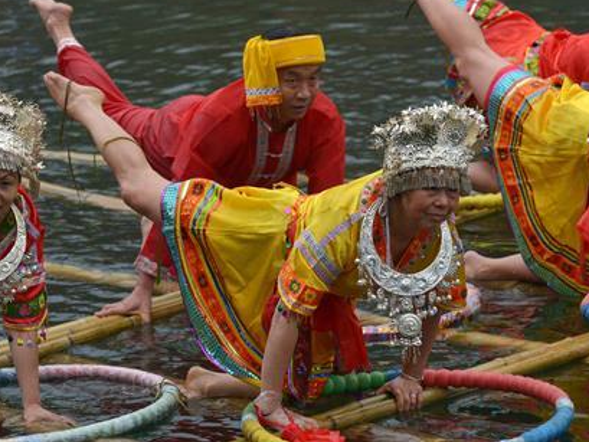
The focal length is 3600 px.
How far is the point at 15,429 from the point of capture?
628 inches

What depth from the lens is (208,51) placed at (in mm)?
31703

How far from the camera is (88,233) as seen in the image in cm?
2259

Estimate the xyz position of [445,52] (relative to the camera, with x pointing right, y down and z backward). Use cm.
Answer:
(128, -142, -3045)

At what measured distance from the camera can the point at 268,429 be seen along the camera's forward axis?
1511cm

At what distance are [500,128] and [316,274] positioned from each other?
4.51m

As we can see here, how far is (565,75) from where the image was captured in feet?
65.7

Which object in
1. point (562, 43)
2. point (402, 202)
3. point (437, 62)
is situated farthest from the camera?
point (437, 62)

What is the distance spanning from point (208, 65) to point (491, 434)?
1547 cm

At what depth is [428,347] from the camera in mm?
15644

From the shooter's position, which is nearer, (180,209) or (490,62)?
(180,209)

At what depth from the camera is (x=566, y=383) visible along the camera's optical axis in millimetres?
16649

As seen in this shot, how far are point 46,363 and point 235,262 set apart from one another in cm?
206

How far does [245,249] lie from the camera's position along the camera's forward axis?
15929mm

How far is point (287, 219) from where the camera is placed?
15.8 meters

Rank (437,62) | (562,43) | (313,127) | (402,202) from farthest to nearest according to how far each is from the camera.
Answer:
(437,62), (562,43), (313,127), (402,202)

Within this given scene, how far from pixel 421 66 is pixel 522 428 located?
46.1 ft

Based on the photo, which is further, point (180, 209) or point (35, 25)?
point (35, 25)

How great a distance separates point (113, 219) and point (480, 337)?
5.74 meters

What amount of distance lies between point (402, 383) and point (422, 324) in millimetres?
366

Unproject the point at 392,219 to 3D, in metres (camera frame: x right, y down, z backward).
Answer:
(0.40, -0.01, -14.84)

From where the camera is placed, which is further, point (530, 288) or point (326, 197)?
point (530, 288)

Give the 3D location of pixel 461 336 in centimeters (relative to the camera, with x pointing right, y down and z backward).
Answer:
(84, 58, -1804)
